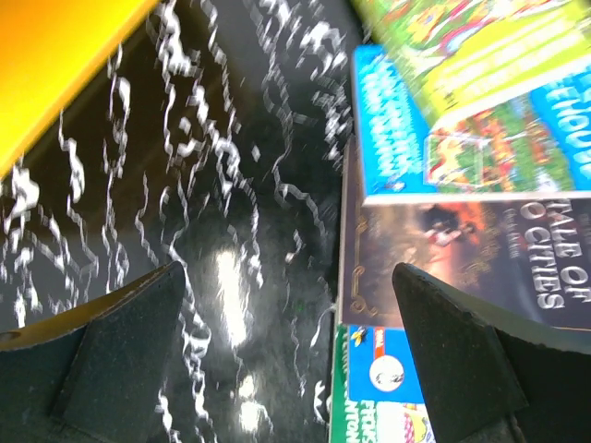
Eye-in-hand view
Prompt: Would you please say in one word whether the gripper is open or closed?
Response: Open

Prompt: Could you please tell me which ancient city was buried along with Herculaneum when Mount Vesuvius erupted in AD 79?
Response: Pompeii

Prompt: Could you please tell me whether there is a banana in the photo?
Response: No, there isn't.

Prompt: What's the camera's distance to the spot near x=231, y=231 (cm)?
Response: ~31.6 cm

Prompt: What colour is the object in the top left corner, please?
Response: Yellow-orange

